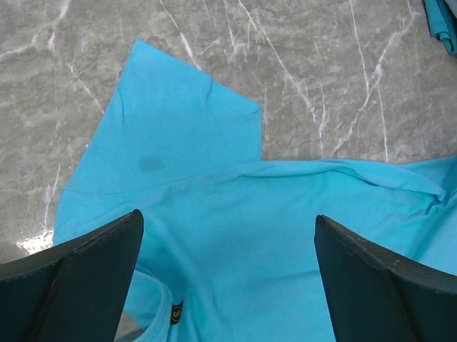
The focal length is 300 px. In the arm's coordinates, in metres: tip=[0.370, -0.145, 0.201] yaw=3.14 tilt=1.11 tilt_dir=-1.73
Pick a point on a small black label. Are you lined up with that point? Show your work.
Small black label: pixel (176, 309)
Spot straight below the gripper: (184, 235)
Gap right in the picture: about -0.009 m
Gap up in the picture: about -0.068 m
Picture right, in the arm's axes = (cos(yaw), sin(yaw)) = (cos(3.14), sin(3.14)) = (-1.000, 0.002)
Picture up, in the arm's axes = (-sin(yaw), cos(yaw)) = (-0.002, -1.000)
Move = gap right * picture right + gap up * picture up = -0.009 * (-1.000, 0.002) + (-0.068) * (-0.002, -1.000) = (0.009, 0.068) m
New position = tip + move = (0.370, -0.145) + (0.009, 0.068) = (0.379, -0.077) m
Distance to move = sqrt(0.009^2 + 0.068^2) = 0.069 m
Lined up (within 0.02 m)? 0.069 >= 0.02, so no
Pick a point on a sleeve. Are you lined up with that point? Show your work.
Sleeve: pixel (173, 126)
Spot straight below the gripper: (184, 235)
Gap right in the picture: about -0.019 m
Gap up in the picture: about 0.121 m
Picture right, in the arm's axes = (cos(yaw), sin(yaw)) = (cos(3.14), sin(3.14)) = (-1.000, 0.002)
Picture up, in the arm's axes = (-sin(yaw), cos(yaw)) = (-0.002, -1.000)
Move = gap right * picture right + gap up * picture up = -0.019 * (-1.000, 0.002) + 0.121 * (-0.002, -1.000) = (0.019, -0.121) m
New position = tip + move = (0.370, -0.145) + (0.019, -0.121) = (0.389, -0.266) m
Distance to move = sqrt(0.019^2 + (-0.121)^2) = 0.122 m
Lined up (within 0.02 m)? 0.122 >= 0.02, so no
